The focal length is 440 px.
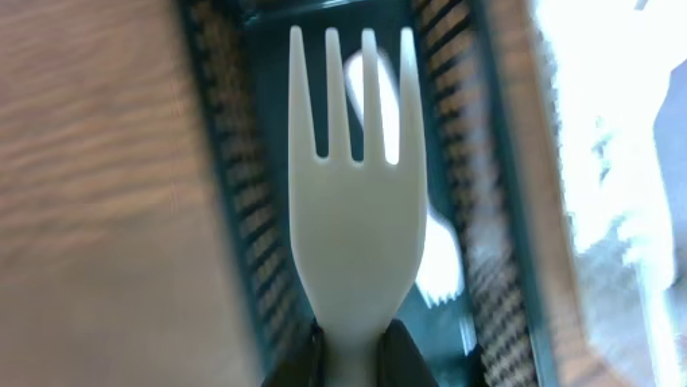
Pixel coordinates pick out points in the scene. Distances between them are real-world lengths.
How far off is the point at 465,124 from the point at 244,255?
12.5 centimetres

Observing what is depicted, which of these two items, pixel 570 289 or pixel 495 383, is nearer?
pixel 495 383

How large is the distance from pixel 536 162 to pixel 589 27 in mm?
89

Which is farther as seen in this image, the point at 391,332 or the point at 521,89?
the point at 521,89

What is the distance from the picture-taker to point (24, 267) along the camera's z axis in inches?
10.46

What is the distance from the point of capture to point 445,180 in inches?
10.25

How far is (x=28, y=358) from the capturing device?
0.889 feet

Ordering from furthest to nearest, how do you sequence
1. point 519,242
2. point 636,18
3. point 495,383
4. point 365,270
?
point 636,18 > point 495,383 > point 519,242 > point 365,270

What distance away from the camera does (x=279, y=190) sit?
0.260 m

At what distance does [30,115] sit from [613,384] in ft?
1.328

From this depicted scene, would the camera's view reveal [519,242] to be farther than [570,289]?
No

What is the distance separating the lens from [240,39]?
9.67 inches

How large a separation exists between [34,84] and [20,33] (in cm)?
3.0

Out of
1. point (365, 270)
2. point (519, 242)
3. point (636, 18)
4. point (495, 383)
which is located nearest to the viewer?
point (365, 270)

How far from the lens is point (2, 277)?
10.46 inches

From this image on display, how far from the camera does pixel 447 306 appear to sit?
0.274 m

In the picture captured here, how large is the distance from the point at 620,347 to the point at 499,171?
18.1 centimetres

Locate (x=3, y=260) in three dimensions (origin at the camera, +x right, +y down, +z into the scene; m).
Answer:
(-0.207, 0.041, 0.265)

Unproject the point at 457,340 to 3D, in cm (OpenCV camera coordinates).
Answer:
(7.2, 9.3, 27.6)

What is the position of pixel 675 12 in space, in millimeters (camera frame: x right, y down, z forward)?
(207, -113, 268)

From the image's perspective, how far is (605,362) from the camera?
0.286 meters

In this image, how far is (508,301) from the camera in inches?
8.28

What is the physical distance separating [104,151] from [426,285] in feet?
0.693
